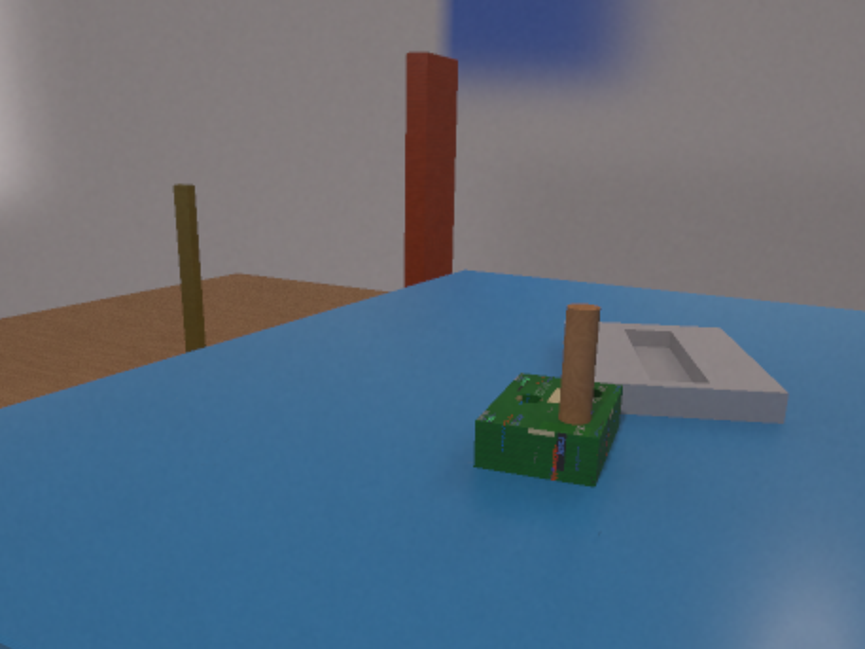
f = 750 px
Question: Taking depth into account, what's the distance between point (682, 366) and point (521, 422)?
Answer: Approx. 25.8 centimetres

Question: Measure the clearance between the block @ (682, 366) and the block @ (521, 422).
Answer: Approx. 2.0 centimetres

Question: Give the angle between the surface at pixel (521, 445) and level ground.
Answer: Approx. 90°

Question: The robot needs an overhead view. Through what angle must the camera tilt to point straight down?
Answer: Approx. 77°

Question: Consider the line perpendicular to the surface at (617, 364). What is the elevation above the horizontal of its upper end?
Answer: Approx. 90°

